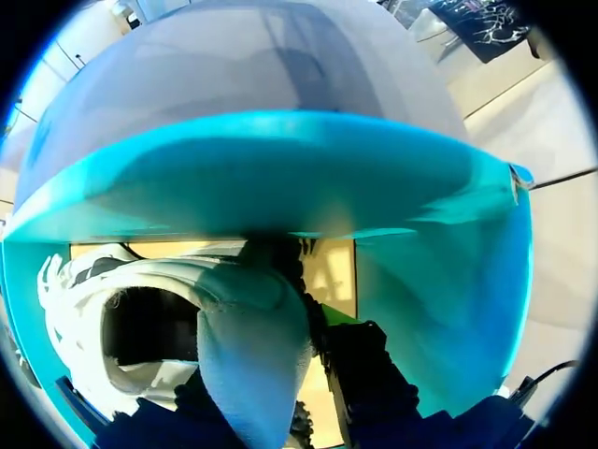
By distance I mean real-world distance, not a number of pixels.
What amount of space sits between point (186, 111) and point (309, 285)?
0.707 ft

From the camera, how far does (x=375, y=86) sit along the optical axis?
18.5cm

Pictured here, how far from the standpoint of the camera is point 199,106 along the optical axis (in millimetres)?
163

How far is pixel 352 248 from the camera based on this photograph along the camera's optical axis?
0.16m

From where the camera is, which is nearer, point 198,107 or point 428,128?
point 198,107

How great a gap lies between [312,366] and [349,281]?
8.5 centimetres

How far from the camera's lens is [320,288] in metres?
0.15

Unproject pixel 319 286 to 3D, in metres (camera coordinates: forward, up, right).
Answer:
(0.153, -0.046, 0.018)

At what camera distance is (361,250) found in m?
0.15

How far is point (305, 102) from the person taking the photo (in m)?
0.17

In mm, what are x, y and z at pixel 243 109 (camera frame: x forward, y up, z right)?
(166, 119, -54)

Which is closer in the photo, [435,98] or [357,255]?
[357,255]

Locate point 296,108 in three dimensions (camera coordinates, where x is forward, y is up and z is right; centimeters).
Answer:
(17.1, 11.9, -0.1)

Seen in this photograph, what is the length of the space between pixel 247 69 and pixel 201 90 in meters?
0.06

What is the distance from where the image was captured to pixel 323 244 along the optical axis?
15.5 centimetres

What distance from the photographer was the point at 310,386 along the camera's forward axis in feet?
0.47

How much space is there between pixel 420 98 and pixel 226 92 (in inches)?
10.02

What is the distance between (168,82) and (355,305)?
1.103 feet

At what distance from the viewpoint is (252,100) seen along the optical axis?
0.552ft

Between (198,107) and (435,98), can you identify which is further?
(435,98)

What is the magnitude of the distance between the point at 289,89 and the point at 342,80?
6.7 centimetres
